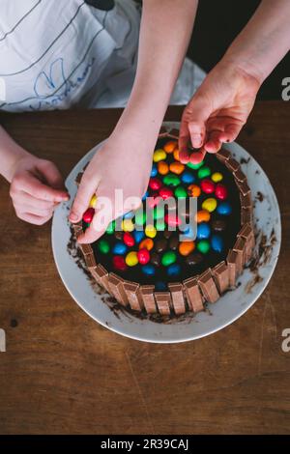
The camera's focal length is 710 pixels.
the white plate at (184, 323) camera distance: 0.874 m
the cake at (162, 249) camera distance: 0.870 m
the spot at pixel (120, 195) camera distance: 0.816 m
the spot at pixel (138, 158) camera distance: 0.821 m
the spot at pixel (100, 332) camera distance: 0.905 m
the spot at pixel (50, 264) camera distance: 0.940 m
